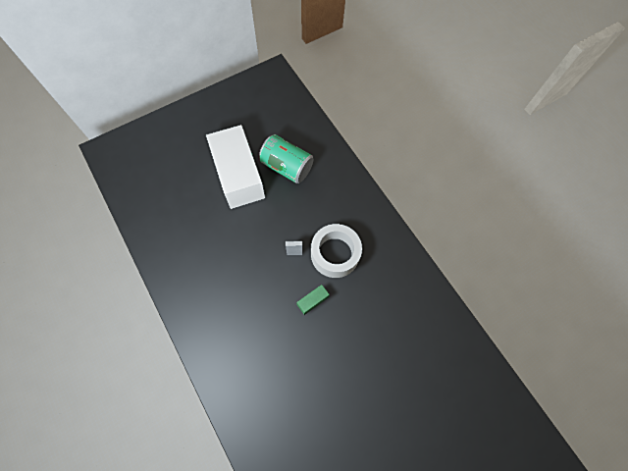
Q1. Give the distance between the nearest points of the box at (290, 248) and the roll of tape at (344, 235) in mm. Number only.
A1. 20

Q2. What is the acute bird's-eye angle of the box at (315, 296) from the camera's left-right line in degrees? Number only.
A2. 36

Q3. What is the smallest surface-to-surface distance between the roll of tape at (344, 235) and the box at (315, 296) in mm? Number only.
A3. 29

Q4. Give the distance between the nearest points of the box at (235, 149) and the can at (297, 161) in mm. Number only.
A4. 16

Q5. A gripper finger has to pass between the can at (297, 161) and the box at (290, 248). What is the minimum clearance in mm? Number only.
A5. 158

